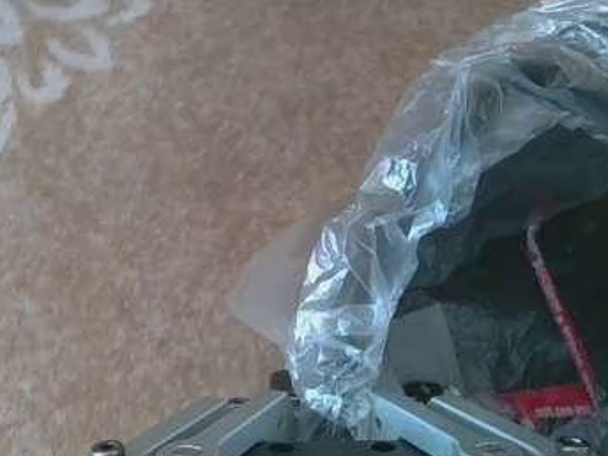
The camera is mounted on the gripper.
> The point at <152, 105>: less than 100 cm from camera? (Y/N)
Y
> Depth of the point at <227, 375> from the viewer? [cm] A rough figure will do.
44 cm from the camera.
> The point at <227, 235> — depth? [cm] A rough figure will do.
Approximately 47 cm.
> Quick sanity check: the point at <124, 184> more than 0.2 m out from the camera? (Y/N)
Y
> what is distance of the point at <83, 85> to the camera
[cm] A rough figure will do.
Looks like 50 cm.
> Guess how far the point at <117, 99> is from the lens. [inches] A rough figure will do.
Somewhere near 20 in.
